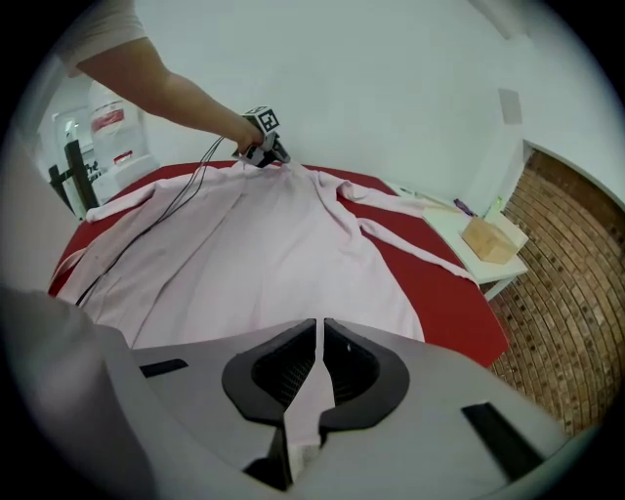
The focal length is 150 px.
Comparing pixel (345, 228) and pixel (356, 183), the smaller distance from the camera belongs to pixel (345, 228).
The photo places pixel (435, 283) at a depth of 22.0 centimeters.
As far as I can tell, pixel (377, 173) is 68.7 centimeters from the camera.
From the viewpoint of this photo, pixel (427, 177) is 68.8 centimeters away.
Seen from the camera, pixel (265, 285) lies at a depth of 17.0 centimeters.
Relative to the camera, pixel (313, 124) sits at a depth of 53.6 centimeters.
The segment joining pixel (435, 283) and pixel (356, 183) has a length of 47.5 centimeters.
